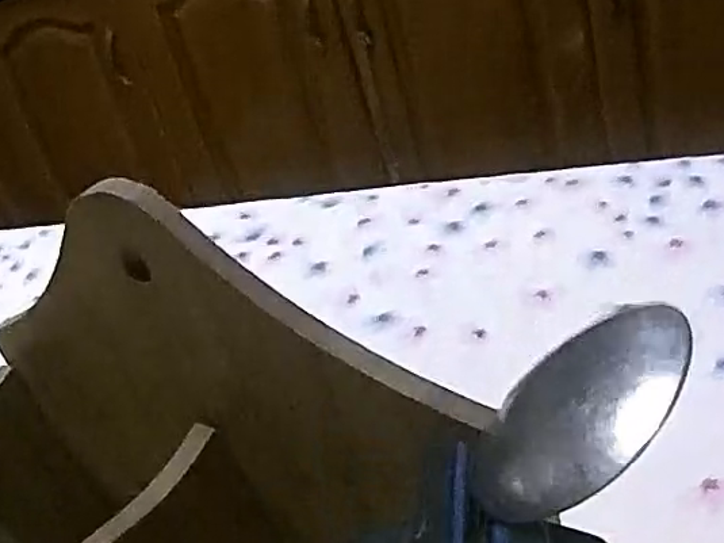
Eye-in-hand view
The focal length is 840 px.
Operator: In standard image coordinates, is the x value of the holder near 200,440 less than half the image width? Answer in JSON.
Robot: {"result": "yes"}
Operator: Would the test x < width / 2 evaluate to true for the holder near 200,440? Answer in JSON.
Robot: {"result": "yes"}
